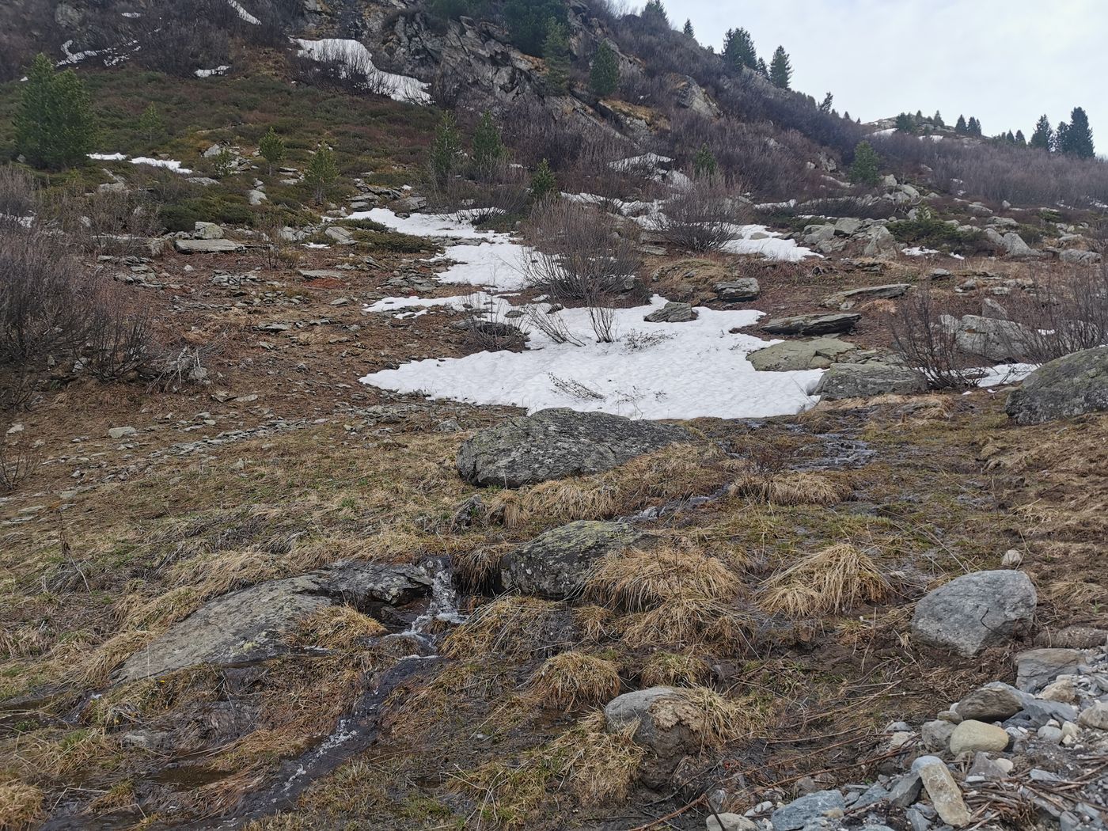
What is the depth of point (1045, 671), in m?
2.38
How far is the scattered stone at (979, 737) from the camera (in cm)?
199.4
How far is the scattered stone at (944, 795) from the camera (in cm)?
180.5
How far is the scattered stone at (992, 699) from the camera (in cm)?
215.0
